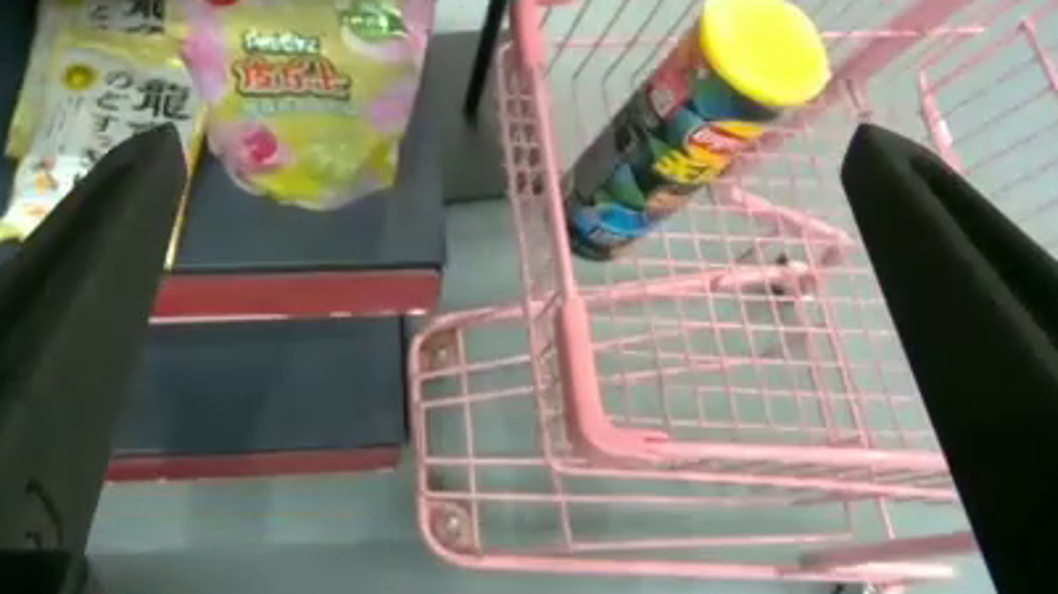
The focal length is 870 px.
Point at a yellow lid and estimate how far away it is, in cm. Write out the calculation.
Pixel: (766, 51)
Endpoints: (702, 16), (827, 79)
Span in pixels = sqrt((827 - 702)^2 + (79 - 16)^2) = 140 px
Real span ≈ 6.9 cm
Depth = focal length * real span / span in pixels = 870 * 6.9 / 140 = 42.9 cm
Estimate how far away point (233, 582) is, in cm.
102.3
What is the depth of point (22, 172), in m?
0.64
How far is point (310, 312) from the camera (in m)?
0.69
